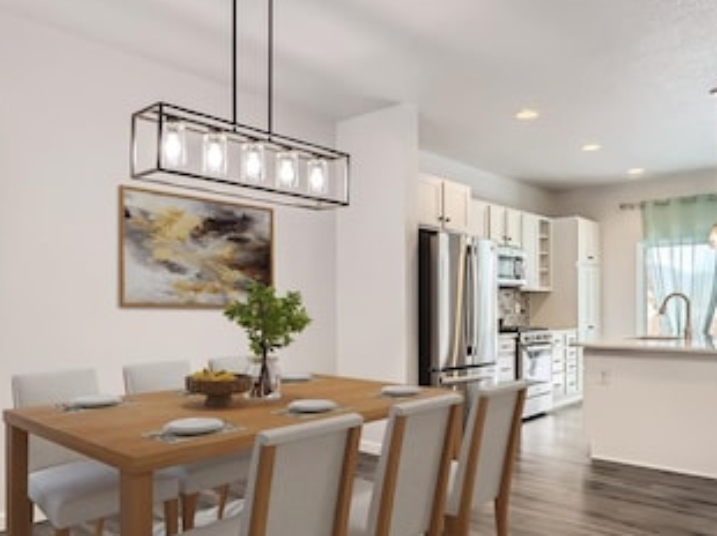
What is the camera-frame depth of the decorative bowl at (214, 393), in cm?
235.9
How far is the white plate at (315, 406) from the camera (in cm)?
228.1
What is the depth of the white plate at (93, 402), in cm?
234.6
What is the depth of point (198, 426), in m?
1.868
